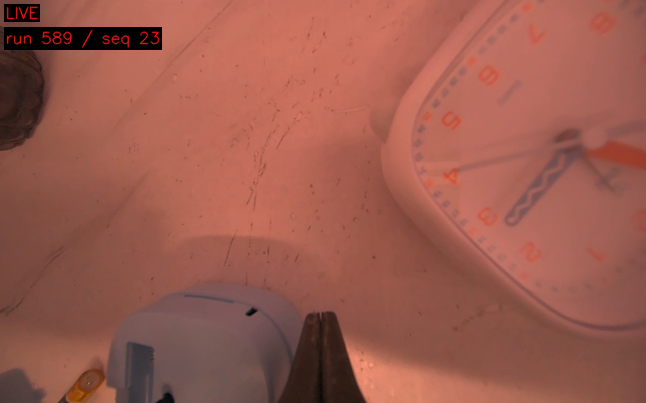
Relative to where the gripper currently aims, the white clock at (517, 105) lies 0.060 m to the right and 0.080 m up.
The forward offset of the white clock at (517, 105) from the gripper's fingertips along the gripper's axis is 0.012 m.
